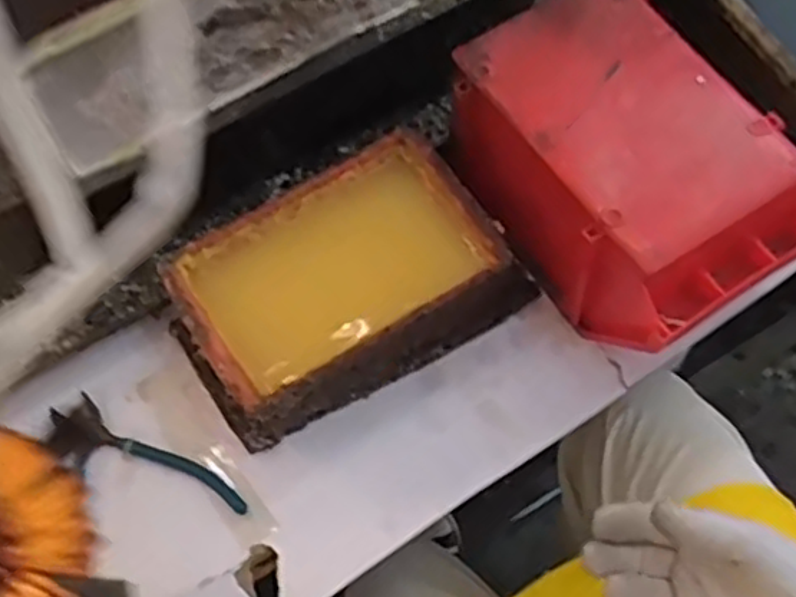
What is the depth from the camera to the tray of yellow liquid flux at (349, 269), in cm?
59.2
